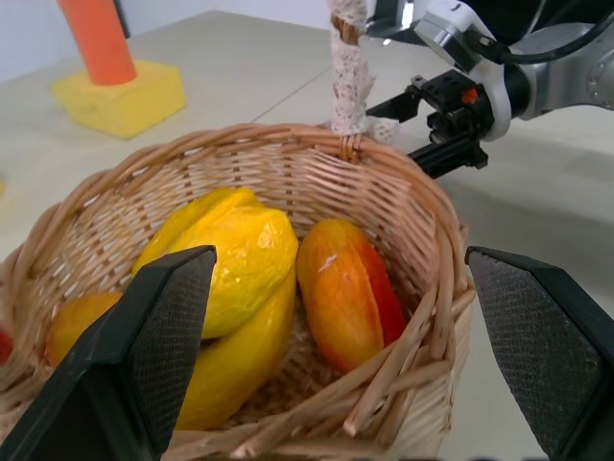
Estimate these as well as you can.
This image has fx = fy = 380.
Q1. Point to an orange-red fruit.
A1. x=347, y=294

Q2. Could you estimate how far the point at x=393, y=206 is from the camera? Tell me briefly.
A2. Close to 20.7 centimetres.

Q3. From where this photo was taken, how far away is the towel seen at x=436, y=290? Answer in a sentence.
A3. I can't tell, because I don't see any towel.

